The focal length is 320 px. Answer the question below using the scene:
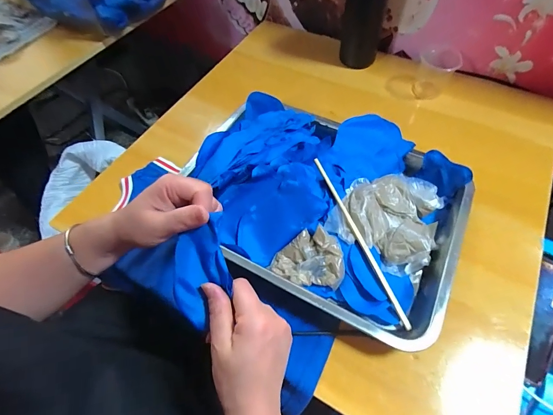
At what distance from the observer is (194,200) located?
279 mm

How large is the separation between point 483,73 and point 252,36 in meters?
0.480

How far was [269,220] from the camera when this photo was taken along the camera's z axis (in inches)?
15.76

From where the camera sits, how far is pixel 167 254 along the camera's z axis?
41.8 centimetres

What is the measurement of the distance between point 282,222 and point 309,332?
0.430 feet

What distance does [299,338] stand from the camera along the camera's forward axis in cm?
35.5

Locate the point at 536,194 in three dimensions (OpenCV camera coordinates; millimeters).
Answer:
(389, -19, 477)

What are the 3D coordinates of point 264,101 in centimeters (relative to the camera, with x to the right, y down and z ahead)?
(-1.9, -16.8, 50.6)

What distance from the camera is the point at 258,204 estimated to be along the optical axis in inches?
15.80

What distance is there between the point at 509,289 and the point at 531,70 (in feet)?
1.443

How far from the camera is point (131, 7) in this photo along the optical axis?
2.470 ft

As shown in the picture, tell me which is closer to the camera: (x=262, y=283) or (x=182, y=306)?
(x=182, y=306)

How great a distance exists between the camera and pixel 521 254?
16.34 inches

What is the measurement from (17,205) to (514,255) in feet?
5.907

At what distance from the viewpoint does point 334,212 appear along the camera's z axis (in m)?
0.403

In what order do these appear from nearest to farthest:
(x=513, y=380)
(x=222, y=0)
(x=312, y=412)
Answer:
(x=513, y=380) → (x=312, y=412) → (x=222, y=0)

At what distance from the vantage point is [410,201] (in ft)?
1.394

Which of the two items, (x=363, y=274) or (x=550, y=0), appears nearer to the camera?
(x=363, y=274)

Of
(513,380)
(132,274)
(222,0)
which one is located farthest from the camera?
(222,0)

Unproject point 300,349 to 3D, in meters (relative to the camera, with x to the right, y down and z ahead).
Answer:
(0.026, 0.156, 0.350)

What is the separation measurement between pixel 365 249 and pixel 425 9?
0.502 metres

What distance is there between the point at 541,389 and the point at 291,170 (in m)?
0.425

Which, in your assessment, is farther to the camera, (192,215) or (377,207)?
(377,207)
